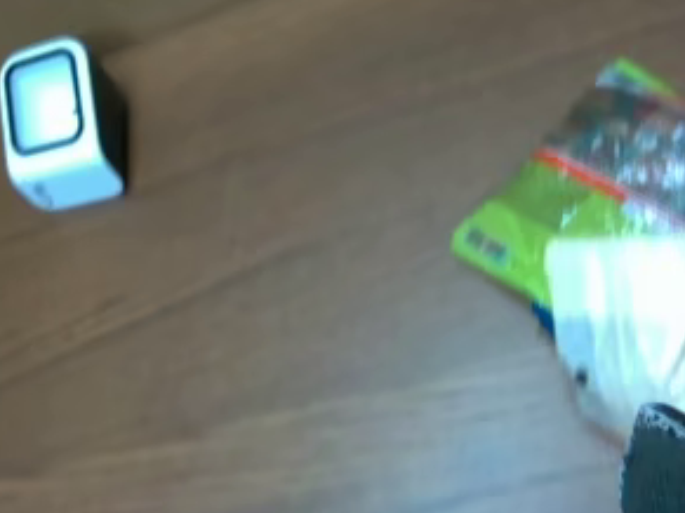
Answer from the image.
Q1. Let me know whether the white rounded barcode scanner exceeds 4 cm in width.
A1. yep

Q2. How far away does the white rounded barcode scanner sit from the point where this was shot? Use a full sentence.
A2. The estimated depth of the white rounded barcode scanner from the camera is 63.6 cm.

